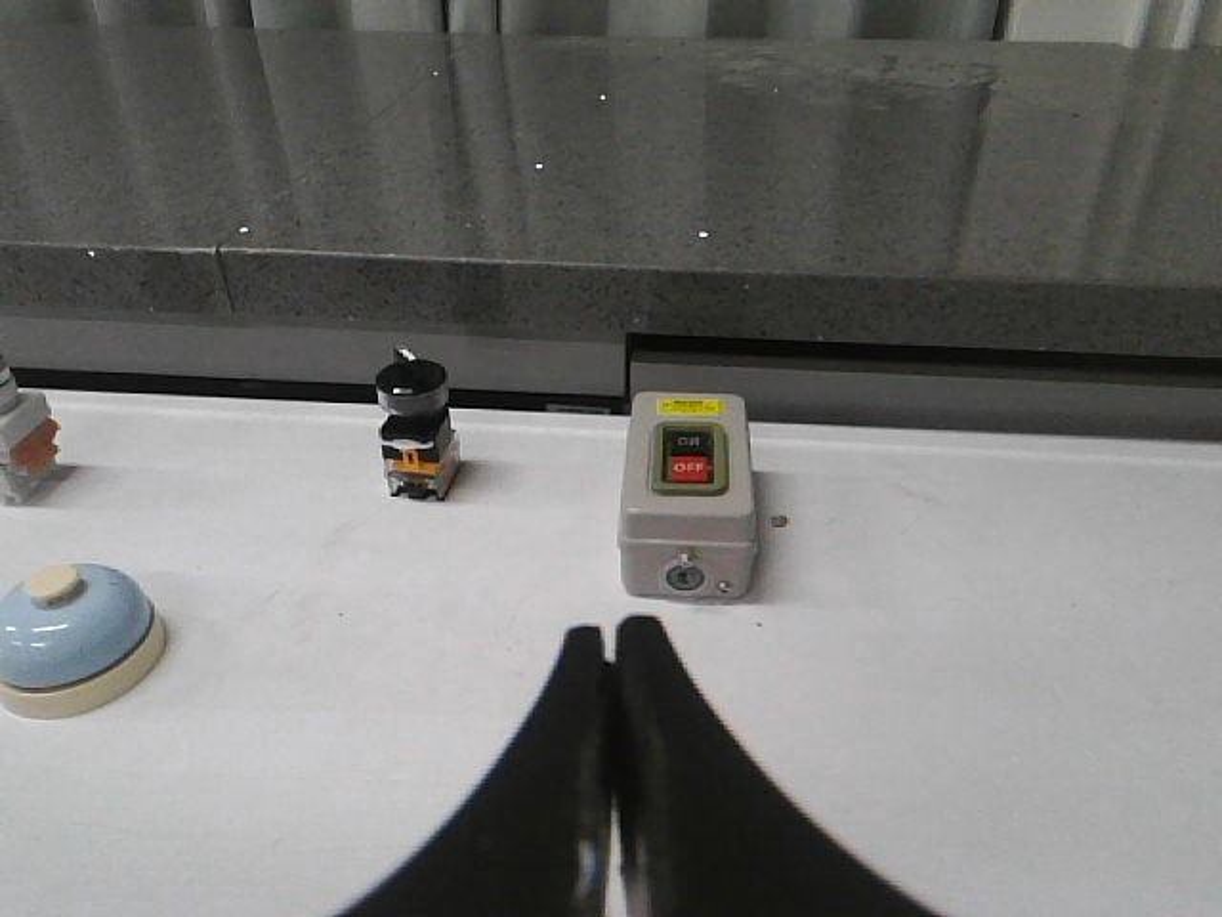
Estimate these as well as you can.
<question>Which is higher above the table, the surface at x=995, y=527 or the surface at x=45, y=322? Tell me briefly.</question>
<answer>The surface at x=45, y=322 is higher.</answer>
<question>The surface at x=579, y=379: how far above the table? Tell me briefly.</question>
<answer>It's 1.6 cm up.</answer>
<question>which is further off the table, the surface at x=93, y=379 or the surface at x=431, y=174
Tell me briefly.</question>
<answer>The surface at x=431, y=174 is higher.</answer>
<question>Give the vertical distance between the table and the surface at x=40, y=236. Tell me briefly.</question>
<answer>It's 9.8 cm up.</answer>
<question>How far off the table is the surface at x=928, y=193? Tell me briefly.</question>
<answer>Its height is 9.5 cm.</answer>
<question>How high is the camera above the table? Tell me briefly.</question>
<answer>The camera is at 28.9 cm.</answer>
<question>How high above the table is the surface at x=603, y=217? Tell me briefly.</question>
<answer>Its height is 9.5 cm.</answer>
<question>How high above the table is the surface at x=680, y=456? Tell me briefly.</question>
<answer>It's 5.3 cm up.</answer>
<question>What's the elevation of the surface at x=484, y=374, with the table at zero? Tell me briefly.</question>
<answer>Its height is 1.7 cm.</answer>
